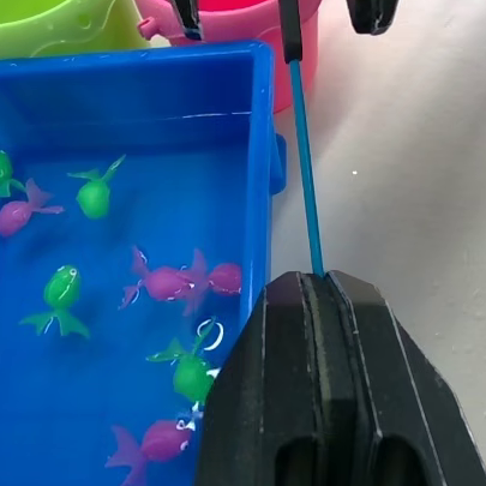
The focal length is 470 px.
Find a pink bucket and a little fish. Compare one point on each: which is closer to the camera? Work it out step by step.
Pink bucket: pixel (257, 21), depth ≈ 23.6 cm
Little fish: pixel (15, 215), depth ≈ 26.6 cm
Comparison: 23.6 < 26.6
Closer: pink bucket
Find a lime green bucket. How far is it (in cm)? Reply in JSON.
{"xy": [91, 9], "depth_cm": 24.9}
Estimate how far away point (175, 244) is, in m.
0.254
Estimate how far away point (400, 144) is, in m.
0.297
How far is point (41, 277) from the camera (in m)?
0.256
